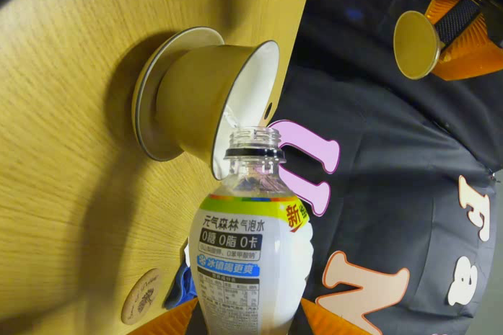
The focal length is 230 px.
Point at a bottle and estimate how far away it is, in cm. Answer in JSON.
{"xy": [249, 244], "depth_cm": 9.2}
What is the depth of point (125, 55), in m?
0.091
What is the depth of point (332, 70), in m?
0.656
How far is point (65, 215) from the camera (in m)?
0.099
